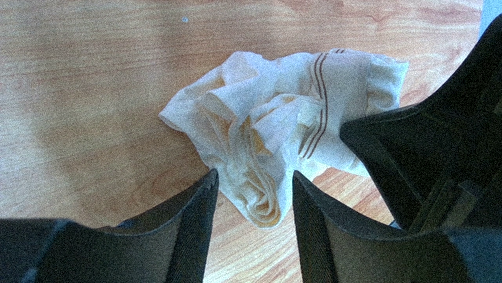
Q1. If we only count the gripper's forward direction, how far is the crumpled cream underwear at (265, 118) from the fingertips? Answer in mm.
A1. 18

